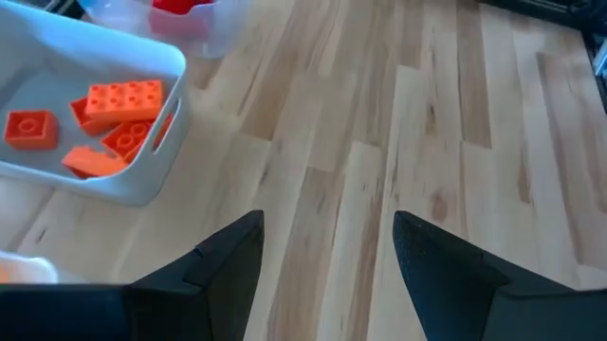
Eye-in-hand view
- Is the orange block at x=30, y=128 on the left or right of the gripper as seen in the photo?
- Left.
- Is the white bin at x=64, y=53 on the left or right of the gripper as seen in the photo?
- Left.
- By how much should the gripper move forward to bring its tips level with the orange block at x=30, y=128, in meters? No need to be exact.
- Roughly 0.19 m.
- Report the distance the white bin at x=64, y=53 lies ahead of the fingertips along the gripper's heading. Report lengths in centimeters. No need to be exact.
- Estimated 24 cm.
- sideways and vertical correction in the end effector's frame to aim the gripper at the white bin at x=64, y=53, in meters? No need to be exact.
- Move 0.26 m left and 0.06 m up.
